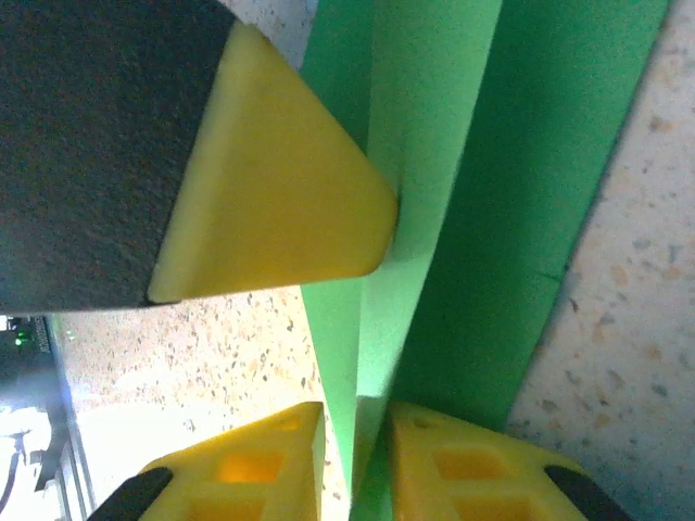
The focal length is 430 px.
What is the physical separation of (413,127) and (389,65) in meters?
0.02

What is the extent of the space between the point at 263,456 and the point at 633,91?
87 mm

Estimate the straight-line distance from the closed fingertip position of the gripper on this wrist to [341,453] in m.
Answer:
0.02

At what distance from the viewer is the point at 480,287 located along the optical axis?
87 mm

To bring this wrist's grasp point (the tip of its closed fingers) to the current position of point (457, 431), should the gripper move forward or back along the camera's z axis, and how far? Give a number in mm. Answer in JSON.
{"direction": "back", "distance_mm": 18}

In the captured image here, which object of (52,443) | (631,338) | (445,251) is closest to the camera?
(631,338)

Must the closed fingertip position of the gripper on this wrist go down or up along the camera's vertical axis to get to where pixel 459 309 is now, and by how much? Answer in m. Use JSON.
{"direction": "up", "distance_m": 0.025}

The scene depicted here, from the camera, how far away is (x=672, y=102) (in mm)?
67

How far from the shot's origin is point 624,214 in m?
0.07

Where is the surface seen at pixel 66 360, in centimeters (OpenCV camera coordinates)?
(-20.6, 7.0, 30.7)

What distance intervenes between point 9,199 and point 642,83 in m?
0.09

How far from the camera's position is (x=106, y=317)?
0.823 feet

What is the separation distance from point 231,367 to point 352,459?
0.07 meters

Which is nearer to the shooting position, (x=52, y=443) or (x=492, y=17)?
(x=492, y=17)

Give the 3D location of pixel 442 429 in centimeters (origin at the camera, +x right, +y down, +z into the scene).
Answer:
(1.7, 2.9, 7.5)

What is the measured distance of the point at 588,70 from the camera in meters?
0.07

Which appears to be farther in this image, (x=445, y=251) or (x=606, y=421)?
(x=445, y=251)

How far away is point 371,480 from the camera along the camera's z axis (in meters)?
0.10

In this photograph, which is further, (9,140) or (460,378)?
(460,378)

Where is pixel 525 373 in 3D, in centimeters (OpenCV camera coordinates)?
(3.4, 2.1, 8.1)

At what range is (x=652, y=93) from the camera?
0.07 metres

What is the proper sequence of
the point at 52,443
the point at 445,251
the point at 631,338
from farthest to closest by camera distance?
1. the point at 52,443
2. the point at 445,251
3. the point at 631,338

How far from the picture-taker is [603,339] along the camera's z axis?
7.2cm

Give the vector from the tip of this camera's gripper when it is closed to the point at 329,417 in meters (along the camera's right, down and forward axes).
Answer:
(-0.007, 0.007, 0.024)

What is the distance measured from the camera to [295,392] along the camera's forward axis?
127mm

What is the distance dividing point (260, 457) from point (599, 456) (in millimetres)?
57
